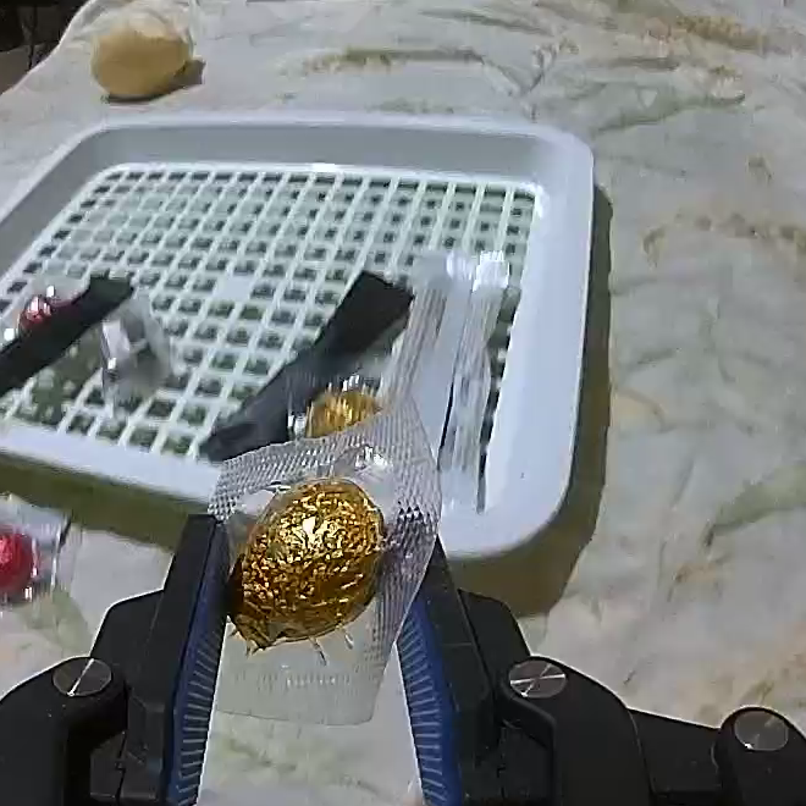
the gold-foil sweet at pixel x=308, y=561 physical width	2.1 centimetres
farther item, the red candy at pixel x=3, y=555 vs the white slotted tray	The white slotted tray
